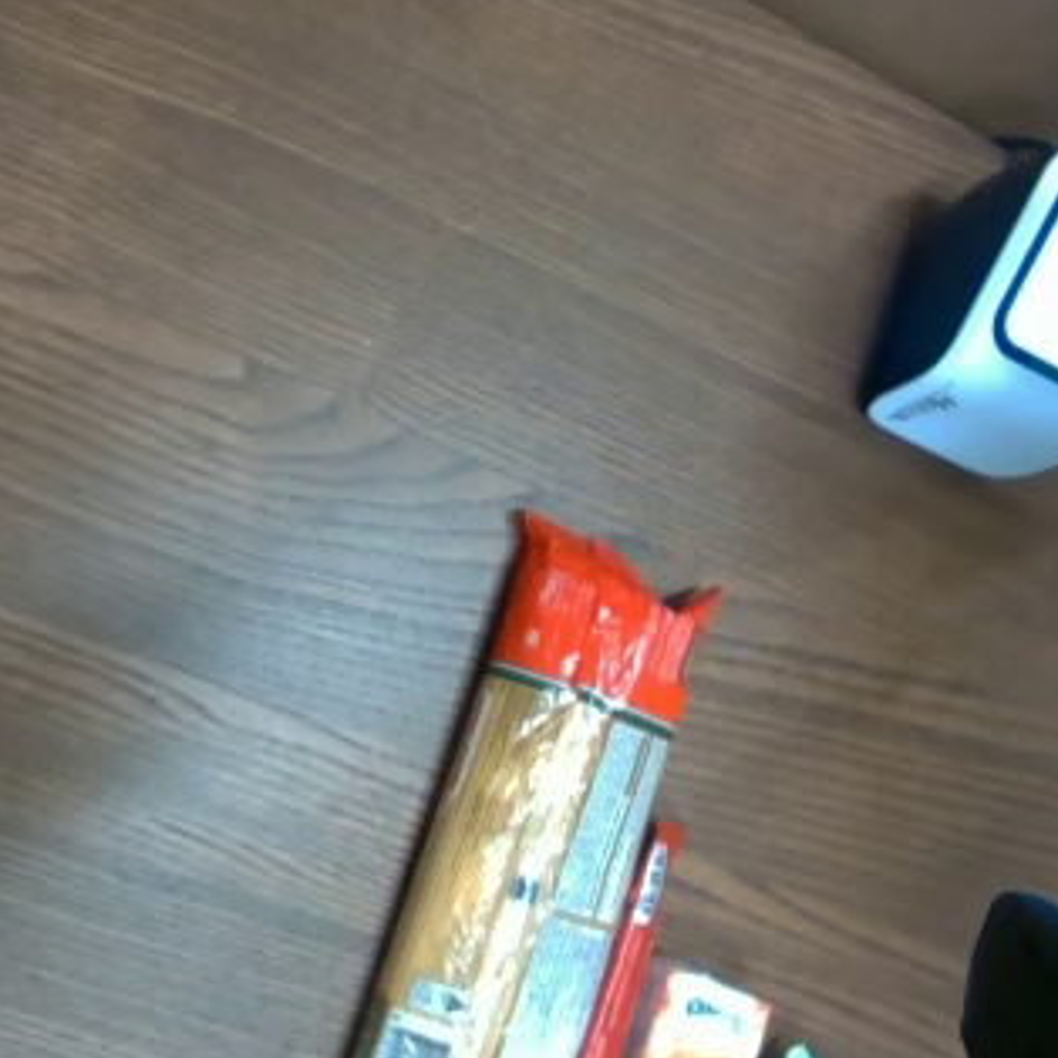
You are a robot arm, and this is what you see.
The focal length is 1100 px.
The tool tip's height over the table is thirty-three centimetres.
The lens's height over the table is forty-two centimetres.
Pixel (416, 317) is zero centimetres above the table.
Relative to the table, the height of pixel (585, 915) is three centimetres.
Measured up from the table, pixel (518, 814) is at three centimetres.
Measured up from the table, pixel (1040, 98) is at three centimetres.
